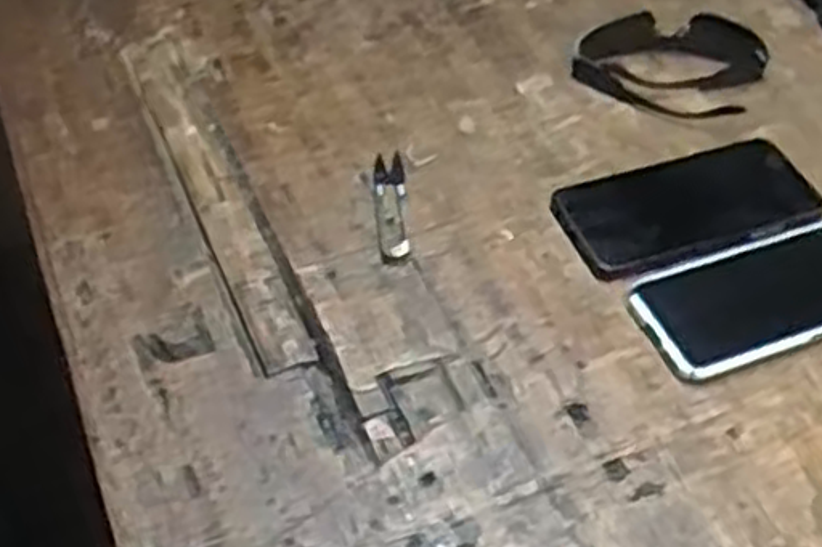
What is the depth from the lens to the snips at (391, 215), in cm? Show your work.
Opposite edges: (385, 153), (395, 263)
True size parallel to the image plane ~ 7.2 cm
Apparent size = sqrt((395 - 385)**2 + (263 - 153)**2) = 110 px
Focal length ~ 1050 px
Distance = focal length * true size / apparent size = 1050 * 7.2 / 110 = 68.7 cm
